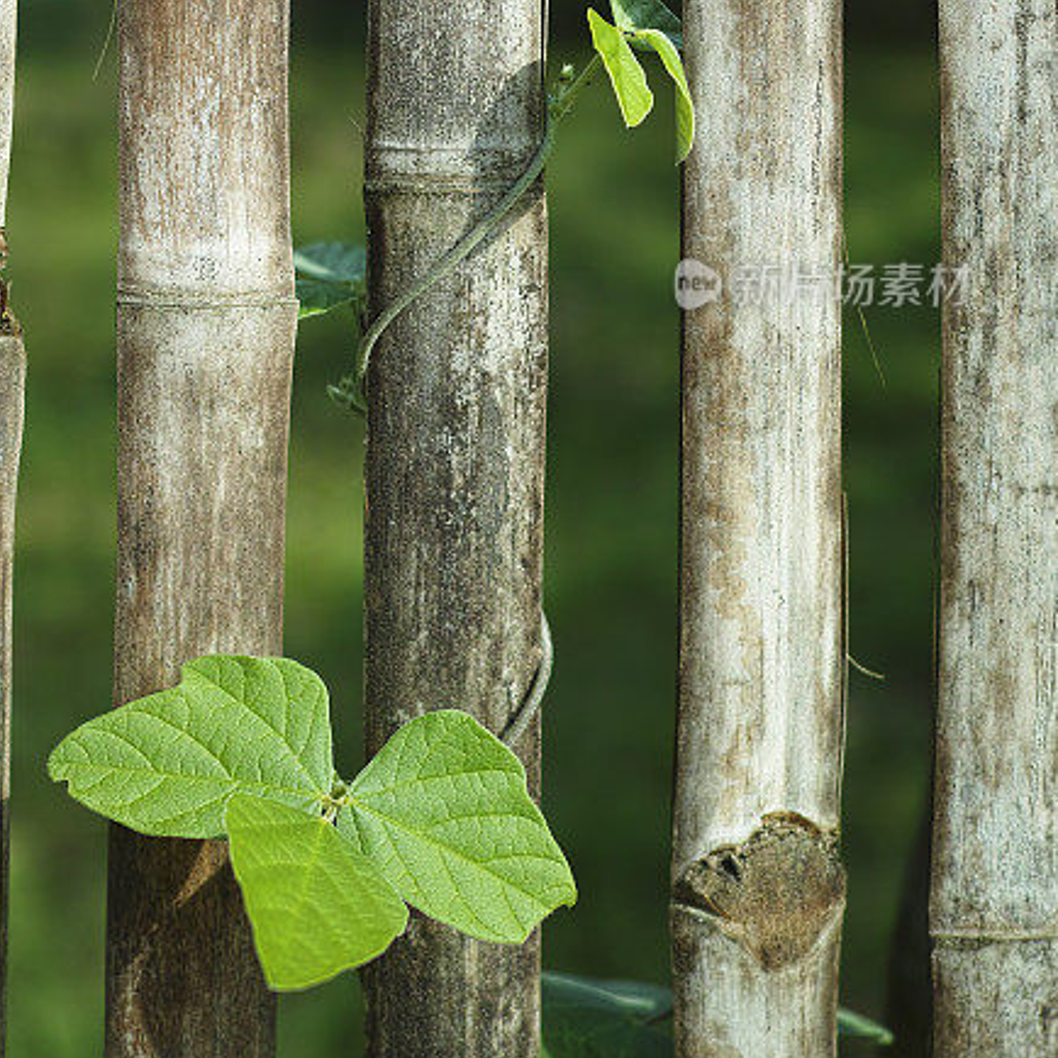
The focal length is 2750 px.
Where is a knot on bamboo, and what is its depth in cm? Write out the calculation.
Position in the image: (769, 888)
Edges: (676, 903), (844, 876)
Size in pixels = sqrt((844 - 676)^2 + (903 - 876)^2) = 170 px
Real size: about 4.1 cm
Distance from the camera = focal length * real size / size in pixels = 2750 * 4.1 / 170 = 66.3 cm
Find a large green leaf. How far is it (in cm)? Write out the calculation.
Position in the image: (203, 747)
Edges: (57, 781), (327, 715)
Size in pixels = sqrt((327 - 57)^2 + (781 - 715)^2) = 278 px
Real size: about 6.3 cm
Distance from the camera = focal length * real size / size in pixels = 2750 * 6.3 / 278 = 62.3 cm
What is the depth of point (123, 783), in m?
0.616
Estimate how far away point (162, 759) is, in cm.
62.1
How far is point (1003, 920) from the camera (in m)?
0.666
